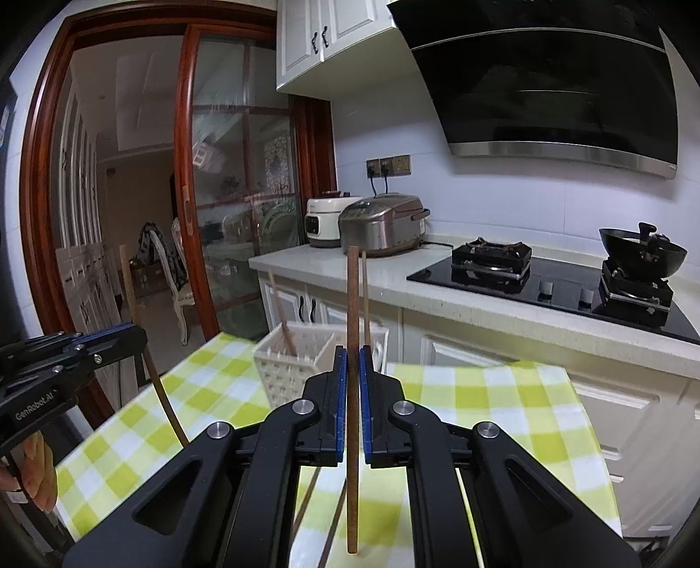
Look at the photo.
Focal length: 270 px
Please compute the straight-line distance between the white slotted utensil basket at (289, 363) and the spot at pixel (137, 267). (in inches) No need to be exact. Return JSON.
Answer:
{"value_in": 228}
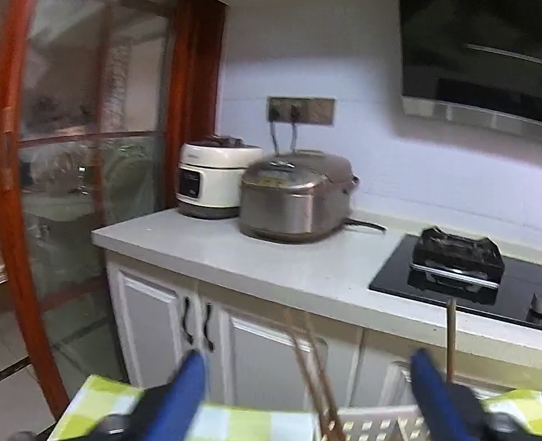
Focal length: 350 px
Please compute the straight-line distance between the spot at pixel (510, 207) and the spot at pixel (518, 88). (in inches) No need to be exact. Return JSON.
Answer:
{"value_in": 15}
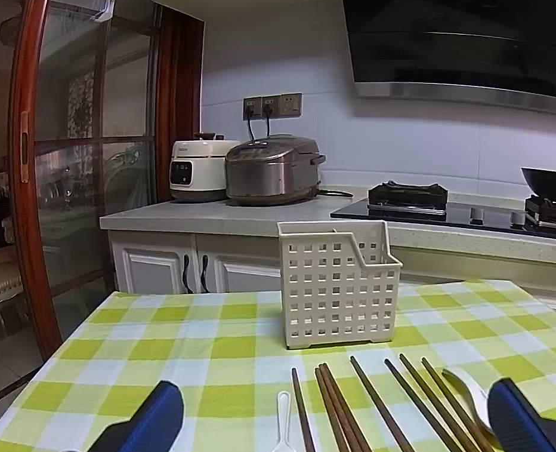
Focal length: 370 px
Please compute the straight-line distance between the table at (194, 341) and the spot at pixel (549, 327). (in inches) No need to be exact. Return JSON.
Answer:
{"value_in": 21}
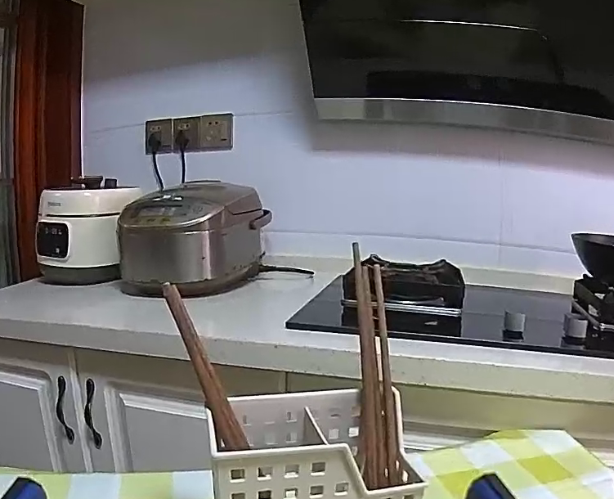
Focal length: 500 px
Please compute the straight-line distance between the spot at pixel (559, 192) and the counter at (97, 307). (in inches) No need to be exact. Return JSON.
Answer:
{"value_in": 41}
